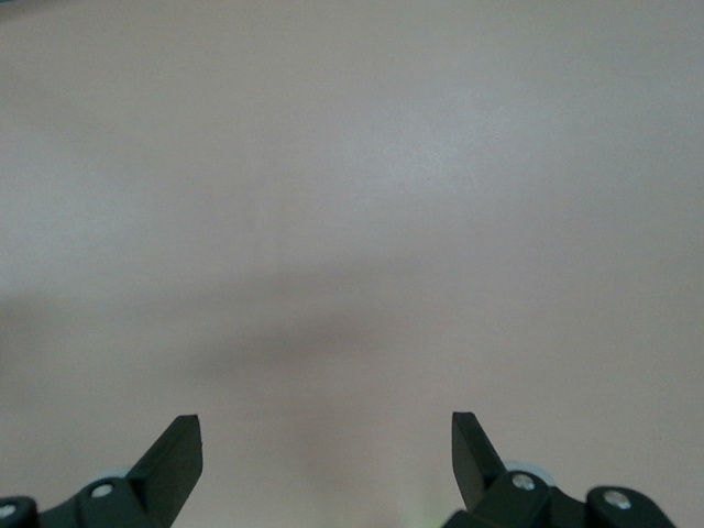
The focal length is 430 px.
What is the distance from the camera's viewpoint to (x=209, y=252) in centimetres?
65.9

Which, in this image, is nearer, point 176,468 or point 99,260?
point 176,468

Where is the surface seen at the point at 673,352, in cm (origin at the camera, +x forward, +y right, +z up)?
(64.4, 48.8, -13.3)

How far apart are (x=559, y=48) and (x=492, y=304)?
0.374 m

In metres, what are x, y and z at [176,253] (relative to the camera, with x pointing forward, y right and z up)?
(0.661, -0.278, 0.019)

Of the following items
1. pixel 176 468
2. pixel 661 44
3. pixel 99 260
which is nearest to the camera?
pixel 176 468

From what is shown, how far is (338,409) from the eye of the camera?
68.7 cm

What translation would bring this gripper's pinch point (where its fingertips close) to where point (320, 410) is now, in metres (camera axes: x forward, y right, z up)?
(0.525, -0.045, -0.175)

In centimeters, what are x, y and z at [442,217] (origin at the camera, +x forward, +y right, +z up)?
(63.2, 13.0, 7.2)

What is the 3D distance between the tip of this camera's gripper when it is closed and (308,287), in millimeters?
500

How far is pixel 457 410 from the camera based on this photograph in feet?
2.218

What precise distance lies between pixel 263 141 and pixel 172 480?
56.6 centimetres

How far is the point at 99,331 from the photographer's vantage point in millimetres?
688

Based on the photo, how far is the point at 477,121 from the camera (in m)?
0.609

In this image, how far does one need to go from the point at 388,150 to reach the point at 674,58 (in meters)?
0.411

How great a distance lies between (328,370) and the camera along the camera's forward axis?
67.7 cm

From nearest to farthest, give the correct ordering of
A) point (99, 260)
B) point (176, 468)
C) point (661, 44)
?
point (176, 468)
point (661, 44)
point (99, 260)

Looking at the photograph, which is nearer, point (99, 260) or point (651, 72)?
point (651, 72)

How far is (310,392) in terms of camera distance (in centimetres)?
68.5

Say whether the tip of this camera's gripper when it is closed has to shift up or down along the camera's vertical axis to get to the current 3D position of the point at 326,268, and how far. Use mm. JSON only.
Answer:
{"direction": "up", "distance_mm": 55}

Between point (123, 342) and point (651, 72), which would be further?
point (123, 342)

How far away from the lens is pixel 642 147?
602 mm

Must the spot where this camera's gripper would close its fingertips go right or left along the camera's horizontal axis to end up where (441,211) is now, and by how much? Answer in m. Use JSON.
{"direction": "right", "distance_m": 0.139}

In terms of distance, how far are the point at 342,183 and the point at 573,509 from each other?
566 millimetres

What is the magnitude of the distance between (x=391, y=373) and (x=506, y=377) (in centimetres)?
18.0

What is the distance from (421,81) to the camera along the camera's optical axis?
1.983 ft

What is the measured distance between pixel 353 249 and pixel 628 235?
0.406 metres
